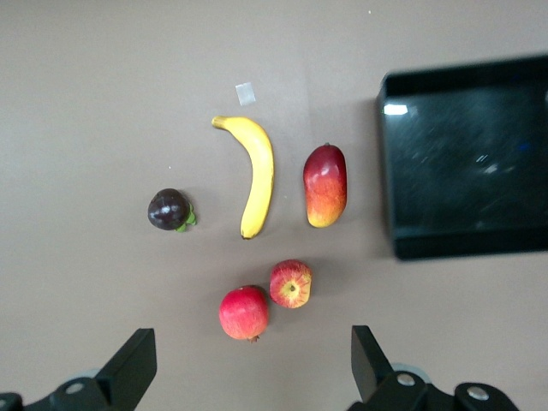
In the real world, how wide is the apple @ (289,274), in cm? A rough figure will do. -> Maybe 6 centimeters.
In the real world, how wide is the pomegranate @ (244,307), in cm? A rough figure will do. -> Maybe 7 centimeters.
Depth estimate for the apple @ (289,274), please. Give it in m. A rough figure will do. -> 0.49 meters.
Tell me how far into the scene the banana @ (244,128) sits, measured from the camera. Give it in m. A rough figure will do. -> 0.48 meters, roughly.
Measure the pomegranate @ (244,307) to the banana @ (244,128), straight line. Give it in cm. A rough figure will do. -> Around 26 centimeters, point to point.
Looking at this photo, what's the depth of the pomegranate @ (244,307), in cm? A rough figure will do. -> Around 49 centimeters.
